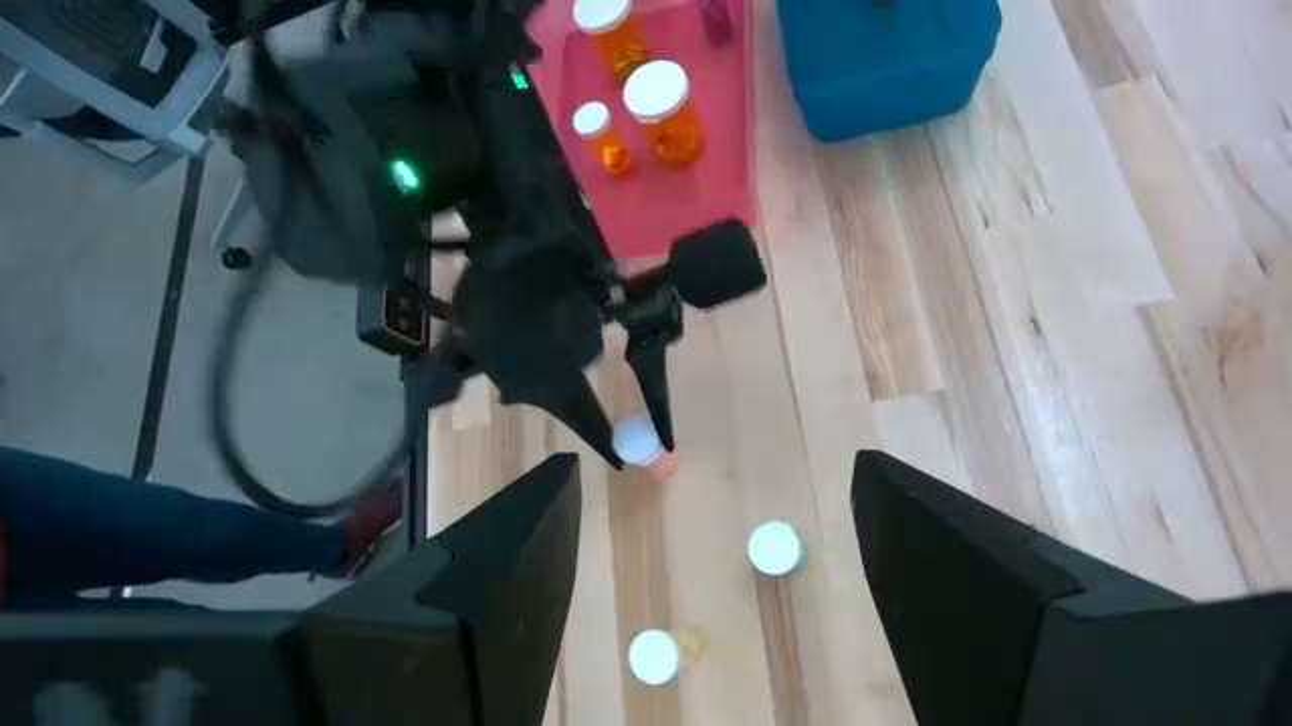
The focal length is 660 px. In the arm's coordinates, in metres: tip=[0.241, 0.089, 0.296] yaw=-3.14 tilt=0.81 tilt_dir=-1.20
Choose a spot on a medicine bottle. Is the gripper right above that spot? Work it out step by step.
Medicine bottle: at (657, 89)
Spot straight below the gripper: (856, 590)
Error right in the image ~ -0.089 m
Error up in the image ~ 0.322 m
Image right, in the arm's axes = (cos(yaw), sin(yaw)) = (cos(-3.14), sin(-3.14)) = (-1.000, -0.002)
Image up, in the arm's axes = (-sin(yaw), cos(yaw)) = (0.002, -1.000)
Move = error right * image right + error up * image up = -0.089 * (-1.000, -0.002) + 0.322 * (0.002, -1.000) = (0.090, -0.322) m
Goal = tip + move = (0.241, 0.089) + (0.090, -0.322) = (0.331, -0.233) m
Length of the move = sqrt(0.090**2 + (-0.322)**2) = 0.334 m
Lined up (within 0.02 m)? 0.334 >= 0.02, so no
